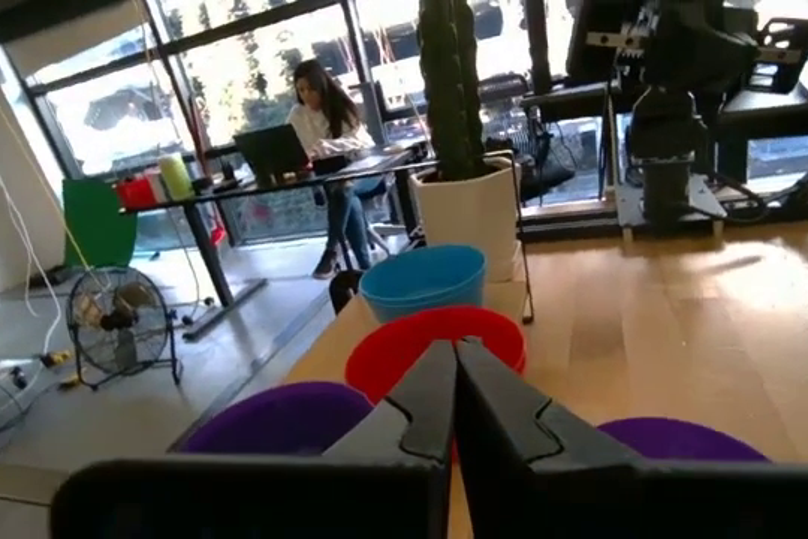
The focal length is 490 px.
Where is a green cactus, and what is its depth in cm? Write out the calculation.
Pixel: (455, 68)
Opposite edges: (425, 92), (478, 86)
Size in the image = √((478 − 425)² + (92 − 86)²) = 53 px
Real size ≈ 6.4 cm
Distance from the camera = focal length × real size ÷ size in the image = 490 × 6.4 ÷ 53 = 59.2 cm
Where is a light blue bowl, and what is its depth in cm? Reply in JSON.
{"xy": [425, 279], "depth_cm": 48.8}
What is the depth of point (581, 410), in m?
0.390
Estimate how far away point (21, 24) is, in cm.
361.8
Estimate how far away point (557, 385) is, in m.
0.424
